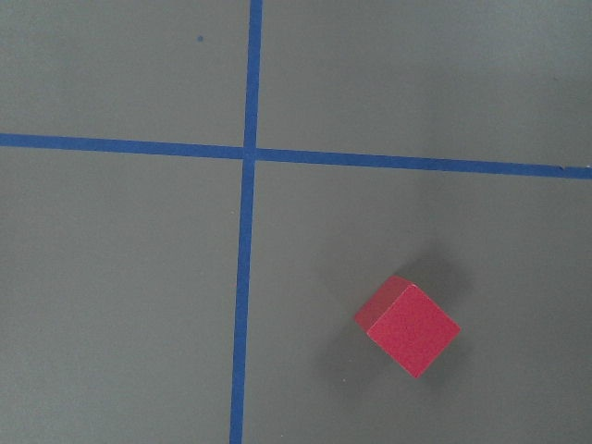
To grasp the red block located at (x=400, y=318), what opening width is needed? Report lengths in m. Just the number.
Answer: 0.063
i need the depth for the red block located at (x=400, y=318)
Report lengths in m. Just the number.
Answer: 0.307
